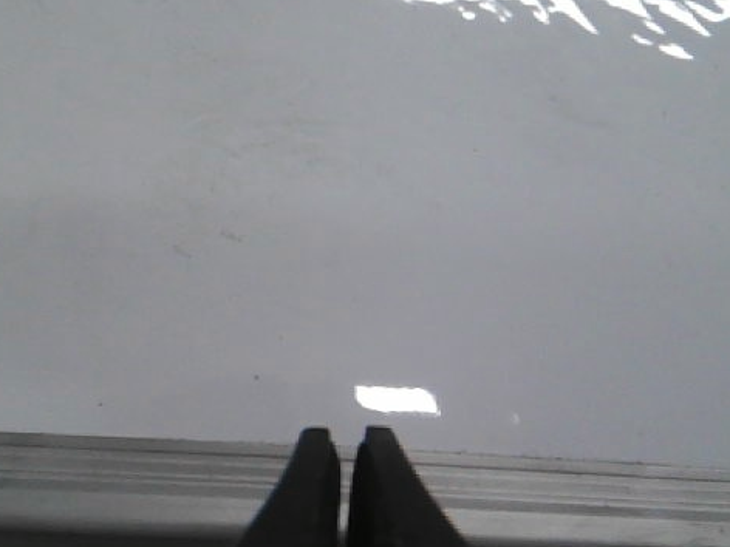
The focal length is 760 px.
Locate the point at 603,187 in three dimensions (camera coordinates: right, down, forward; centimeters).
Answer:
(5.6, -2.0, 18.0)

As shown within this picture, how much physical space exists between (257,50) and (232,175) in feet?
0.10

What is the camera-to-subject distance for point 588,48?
18.3cm

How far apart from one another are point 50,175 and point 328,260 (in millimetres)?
64

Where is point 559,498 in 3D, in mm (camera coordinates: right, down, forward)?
(42, 49, 169)

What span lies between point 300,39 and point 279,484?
0.375 feet

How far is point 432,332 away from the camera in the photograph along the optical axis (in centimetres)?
17.4

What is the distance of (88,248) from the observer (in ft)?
0.55

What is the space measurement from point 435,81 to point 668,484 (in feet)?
0.34

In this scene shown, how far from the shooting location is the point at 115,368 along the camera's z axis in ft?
0.55

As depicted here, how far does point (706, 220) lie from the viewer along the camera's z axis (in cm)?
18.2

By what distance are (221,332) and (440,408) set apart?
2.04 inches

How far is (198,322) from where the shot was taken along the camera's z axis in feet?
0.55

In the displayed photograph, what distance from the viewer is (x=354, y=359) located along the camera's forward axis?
171 millimetres

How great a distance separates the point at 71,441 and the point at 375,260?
0.246 ft

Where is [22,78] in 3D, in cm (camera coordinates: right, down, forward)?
(-7.6, -4.4, 16.9)

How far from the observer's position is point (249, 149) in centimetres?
17.3

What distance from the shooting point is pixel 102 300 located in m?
0.17
